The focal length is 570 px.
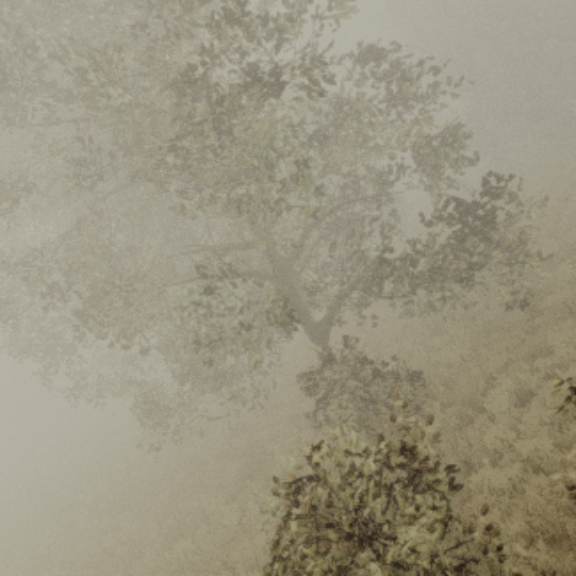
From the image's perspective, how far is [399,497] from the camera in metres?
6.91

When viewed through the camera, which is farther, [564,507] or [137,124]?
[137,124]

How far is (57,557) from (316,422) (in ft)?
38.3

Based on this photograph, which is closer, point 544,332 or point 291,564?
point 291,564

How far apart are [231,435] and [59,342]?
8146 mm

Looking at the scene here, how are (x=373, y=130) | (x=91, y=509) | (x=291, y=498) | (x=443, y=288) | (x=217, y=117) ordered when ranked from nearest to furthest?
1. (x=291, y=498)
2. (x=217, y=117)
3. (x=443, y=288)
4. (x=373, y=130)
5. (x=91, y=509)

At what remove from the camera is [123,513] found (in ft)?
63.8

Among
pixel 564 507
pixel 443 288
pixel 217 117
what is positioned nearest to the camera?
pixel 564 507

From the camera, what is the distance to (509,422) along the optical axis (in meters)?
11.5

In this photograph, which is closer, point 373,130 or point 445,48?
point 373,130

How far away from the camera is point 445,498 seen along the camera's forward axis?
7.60 metres

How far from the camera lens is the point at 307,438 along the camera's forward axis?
16816 mm

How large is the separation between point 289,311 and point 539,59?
111ft

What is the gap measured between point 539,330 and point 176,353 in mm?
10907

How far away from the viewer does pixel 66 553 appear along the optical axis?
63.0 feet

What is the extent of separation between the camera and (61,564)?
1831 centimetres

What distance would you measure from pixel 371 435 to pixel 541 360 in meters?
3.76
